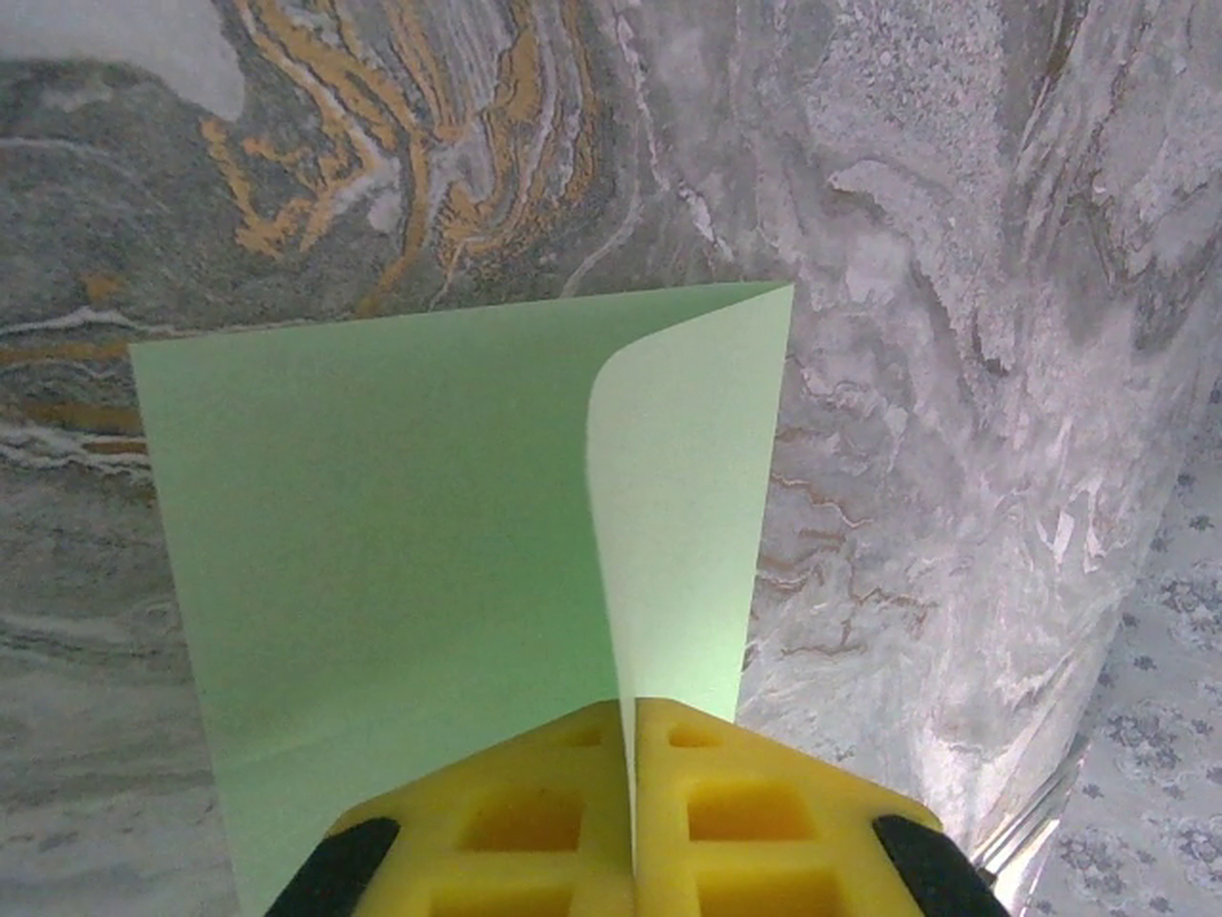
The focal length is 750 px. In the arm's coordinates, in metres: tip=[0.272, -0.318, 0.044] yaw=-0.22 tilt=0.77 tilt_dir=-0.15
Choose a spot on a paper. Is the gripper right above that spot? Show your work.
Paper: pixel (384, 491)
Spot straight below the gripper: (501, 644)
Offset right in the picture ≈ -0.015 m
Offset up in the picture ≈ 0.030 m
Picture right, in the arm's axes = (cos(yaw), sin(yaw)) = (cos(-0.22), sin(-0.22)) = (0.976, -0.218)
Picture up, in the arm's axes = (-sin(yaw), cos(yaw)) = (0.218, 0.976)
Move = offset right × picture right + offset up × picture up = -0.015 × (0.976, -0.218) + 0.030 × (0.218, 0.976) = (-0.008, 0.033) m
New position = tip + move = (0.272, -0.318) + (-0.008, 0.033) = (0.264, -0.285) m
Distance to move = √((-0.008)² + 0.033²) = 0.034 m
Lined up (within 0.02 m)? 0.034 ≥ 0.02, so no
